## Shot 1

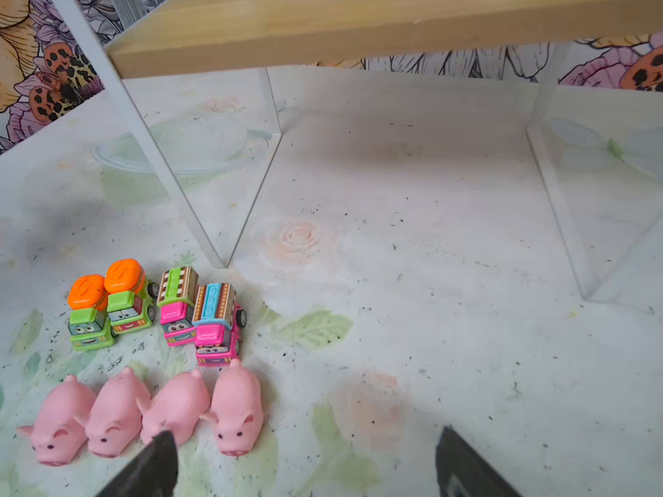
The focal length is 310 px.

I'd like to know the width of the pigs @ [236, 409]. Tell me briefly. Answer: The width across the pigs @ [236, 409] works out to 0.035 meters.
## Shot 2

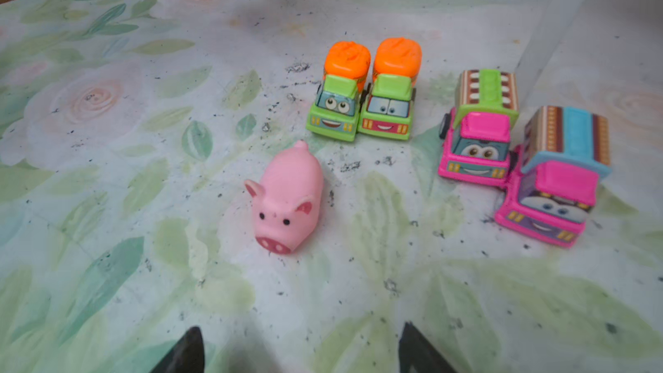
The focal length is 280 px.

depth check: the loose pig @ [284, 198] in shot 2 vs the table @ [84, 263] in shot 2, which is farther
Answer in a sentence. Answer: Seen from the camera, of the loose pig @ [284, 198] in shot 2 and the table @ [84, 263] in shot 2 the further one is the table.
